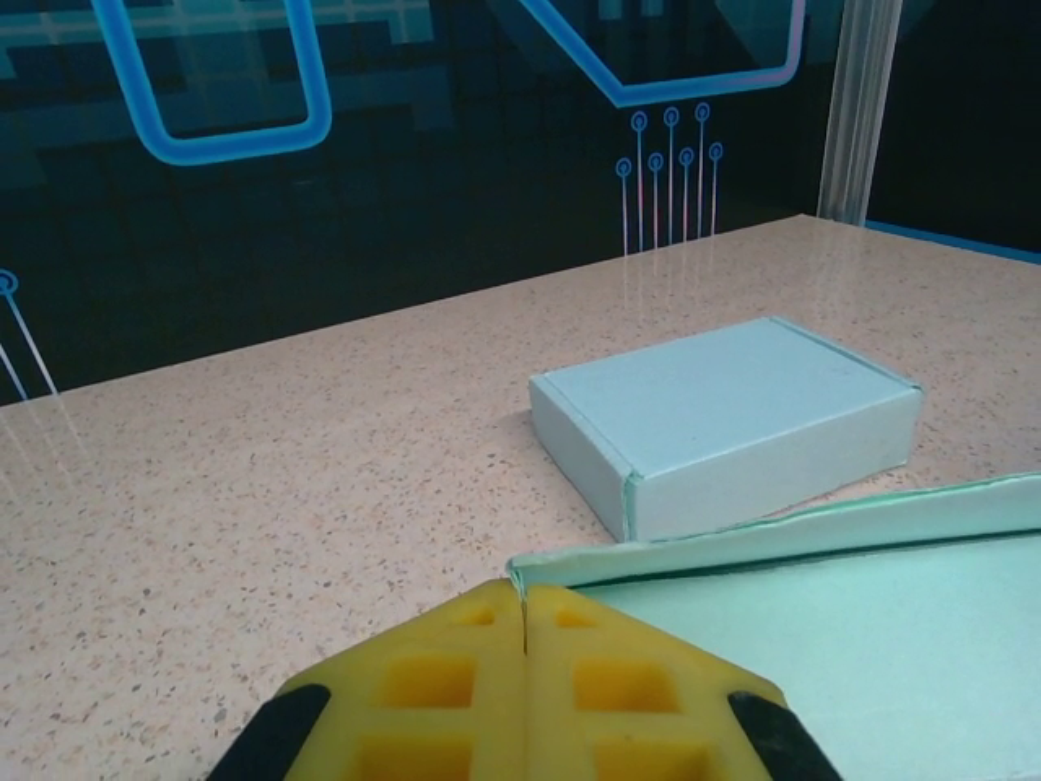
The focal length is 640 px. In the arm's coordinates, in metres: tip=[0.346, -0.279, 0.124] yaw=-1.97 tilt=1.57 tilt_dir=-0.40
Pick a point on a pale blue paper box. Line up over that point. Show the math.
Pale blue paper box: pixel (713, 430)
Spot straight below the gripper: (529, 622)
Error right in the image ≈ 0.073 m
Error up in the image ≈ 0.167 m
Image right, in the arm's axes = (cos(yaw), sin(yaw)) = (cos(-1.97), sin(-1.97)) = (-0.389, -0.921)
Image up, in the arm's axes = (-sin(yaw), cos(yaw)) = (0.921, -0.389)
Move = error right * image right + error up * image up = 0.073 * (-0.389, -0.921) + 0.167 * (0.921, -0.389) = (0.125, -0.132) m
Goal = tip + move = (0.346, -0.279) + (0.125, -0.132) = (0.471, -0.411) m
Length of the move = sqrt(0.125^2 + (-0.132)^2) = 0.182 m
Already lined up (within 0.02 m)? 0.182 >= 0.02, so no
